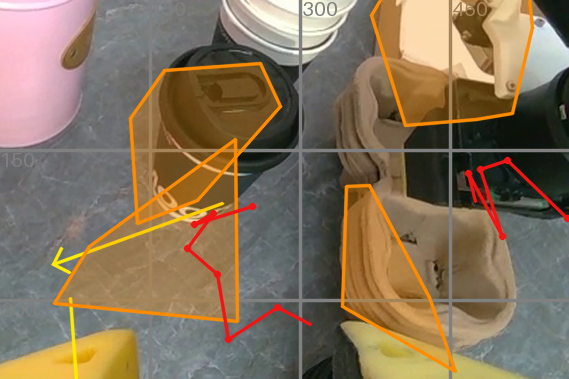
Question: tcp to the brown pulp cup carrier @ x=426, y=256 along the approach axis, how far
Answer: Approximately 25.3 centimeters

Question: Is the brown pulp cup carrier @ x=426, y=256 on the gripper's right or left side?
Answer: Right

